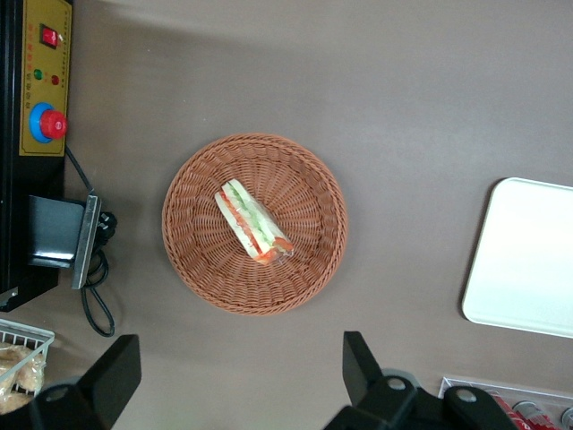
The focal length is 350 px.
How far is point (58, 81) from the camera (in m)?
0.530
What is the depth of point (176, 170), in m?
0.592
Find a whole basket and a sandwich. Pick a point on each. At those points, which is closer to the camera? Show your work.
Whole basket: pixel (193, 261), depth ≈ 58.5 cm
Sandwich: pixel (252, 222), depth ≈ 49.6 cm
Comparison: 49.6 < 58.5
Closer: sandwich
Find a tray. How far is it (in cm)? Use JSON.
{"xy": [524, 268], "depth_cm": 61.6}
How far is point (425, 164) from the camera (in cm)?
59.0
